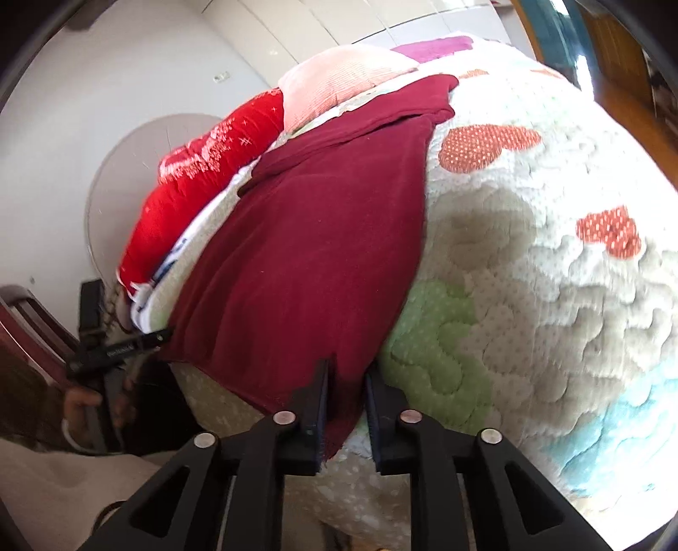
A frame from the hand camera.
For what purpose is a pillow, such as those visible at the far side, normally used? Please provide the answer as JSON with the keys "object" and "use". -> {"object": "pillow", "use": "supporting the head while resting or sleeping"}
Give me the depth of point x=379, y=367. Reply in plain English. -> It's about 0.123 m away.
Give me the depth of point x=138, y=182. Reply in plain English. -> 1.119 m, roughly.
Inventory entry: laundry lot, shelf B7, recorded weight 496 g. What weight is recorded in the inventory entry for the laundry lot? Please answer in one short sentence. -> The recorded weight is 496 g.
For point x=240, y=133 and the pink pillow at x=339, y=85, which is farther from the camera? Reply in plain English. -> Point x=240, y=133.
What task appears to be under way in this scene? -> Folding or spreading a garment
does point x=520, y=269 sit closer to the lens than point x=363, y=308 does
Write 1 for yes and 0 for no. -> 1
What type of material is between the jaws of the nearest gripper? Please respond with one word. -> Fabric
